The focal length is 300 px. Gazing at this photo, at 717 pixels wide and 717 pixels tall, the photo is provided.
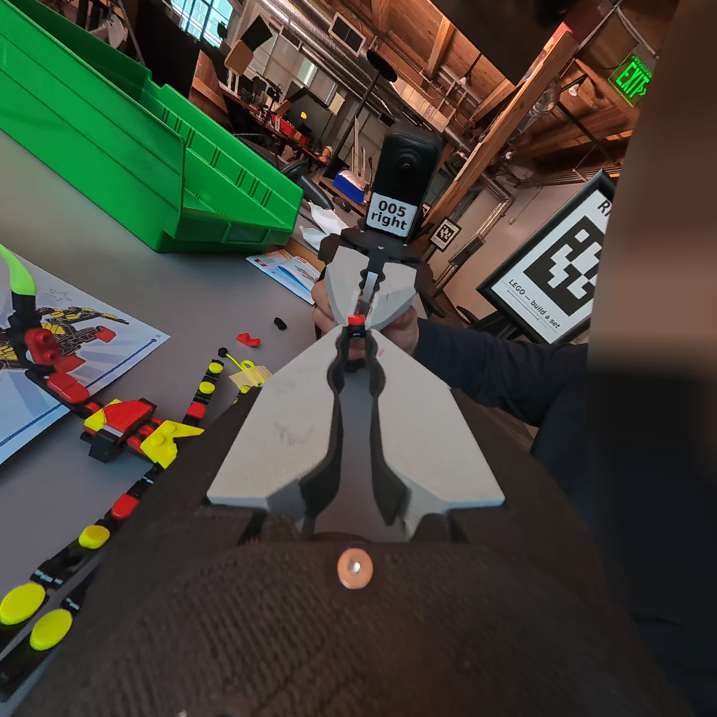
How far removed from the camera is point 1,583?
0.094 metres

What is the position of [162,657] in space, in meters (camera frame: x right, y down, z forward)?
(-0.027, 0.041, 0.041)

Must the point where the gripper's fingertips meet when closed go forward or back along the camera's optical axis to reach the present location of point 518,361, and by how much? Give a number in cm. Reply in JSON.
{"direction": "forward", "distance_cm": 25.9}

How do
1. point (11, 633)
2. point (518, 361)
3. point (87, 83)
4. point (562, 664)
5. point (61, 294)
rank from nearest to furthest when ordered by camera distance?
point (562, 664) → point (11, 633) → point (61, 294) → point (87, 83) → point (518, 361)

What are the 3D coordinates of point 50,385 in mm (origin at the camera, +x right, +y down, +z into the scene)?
(-130, 11, 127)

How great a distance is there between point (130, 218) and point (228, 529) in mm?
325

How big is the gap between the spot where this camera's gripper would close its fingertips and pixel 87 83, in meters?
0.302

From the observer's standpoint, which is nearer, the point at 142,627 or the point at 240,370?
the point at 142,627

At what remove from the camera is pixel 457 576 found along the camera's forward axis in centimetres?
4.9

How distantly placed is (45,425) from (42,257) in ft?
0.471

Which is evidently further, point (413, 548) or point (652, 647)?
point (652, 647)

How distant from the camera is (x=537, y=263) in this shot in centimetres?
67.2

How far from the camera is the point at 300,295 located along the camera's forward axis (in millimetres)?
402

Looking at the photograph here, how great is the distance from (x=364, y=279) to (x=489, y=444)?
0.153 meters

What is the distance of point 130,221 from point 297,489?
0.325 meters

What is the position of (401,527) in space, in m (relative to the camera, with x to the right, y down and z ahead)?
(0.029, 0.116, 0.207)

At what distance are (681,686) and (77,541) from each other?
1.289 feet

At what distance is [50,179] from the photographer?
0.270 meters

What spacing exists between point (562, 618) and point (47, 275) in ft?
0.929

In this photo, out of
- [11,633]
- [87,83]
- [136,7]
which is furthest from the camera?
[136,7]

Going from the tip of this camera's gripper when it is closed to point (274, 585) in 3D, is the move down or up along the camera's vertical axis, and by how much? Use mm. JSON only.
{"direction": "down", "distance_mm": 51}

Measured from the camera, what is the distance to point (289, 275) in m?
0.429

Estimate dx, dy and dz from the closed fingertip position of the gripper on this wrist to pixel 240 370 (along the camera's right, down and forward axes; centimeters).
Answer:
(-9.0, 2.4, 7.7)

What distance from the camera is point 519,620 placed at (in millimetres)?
44

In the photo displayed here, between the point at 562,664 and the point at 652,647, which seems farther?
the point at 652,647

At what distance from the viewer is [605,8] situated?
2594mm

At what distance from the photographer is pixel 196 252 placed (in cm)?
32.7
